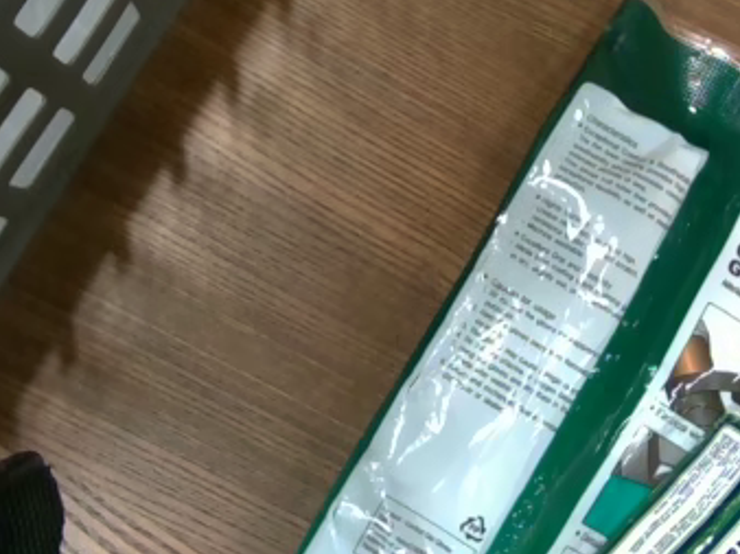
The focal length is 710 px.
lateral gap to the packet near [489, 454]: 2 cm to the right
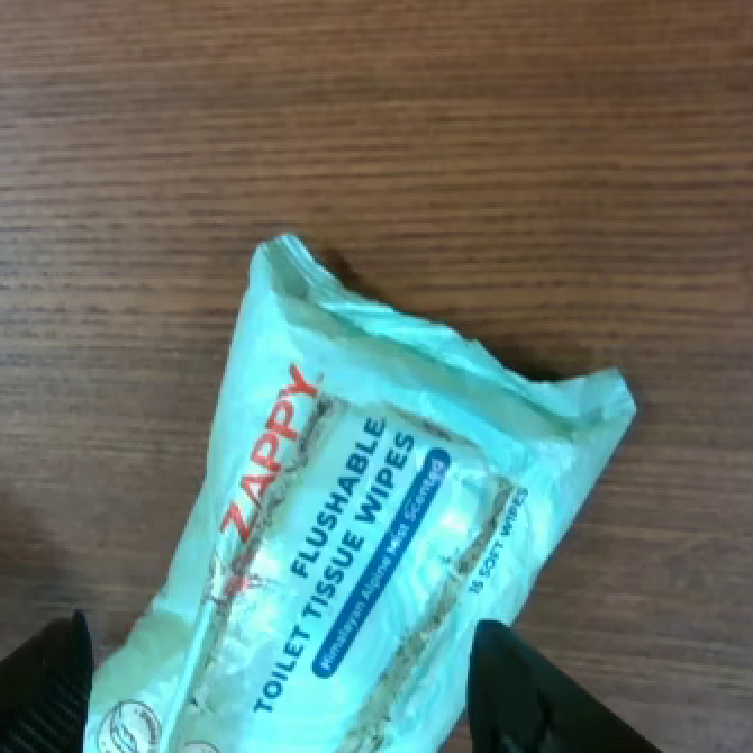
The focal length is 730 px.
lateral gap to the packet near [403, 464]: 2 cm to the right
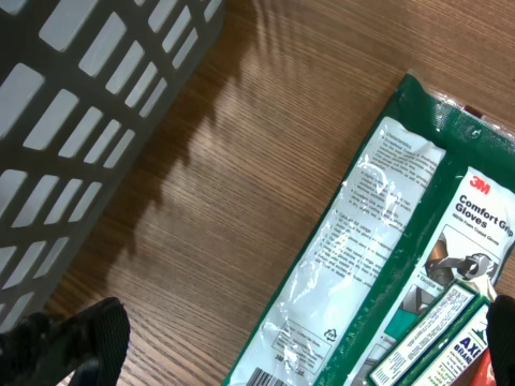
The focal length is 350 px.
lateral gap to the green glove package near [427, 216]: 8 cm to the right
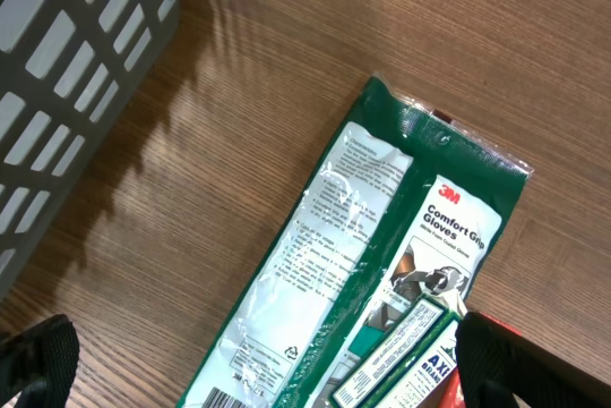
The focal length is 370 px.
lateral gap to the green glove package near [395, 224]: 8 cm to the right
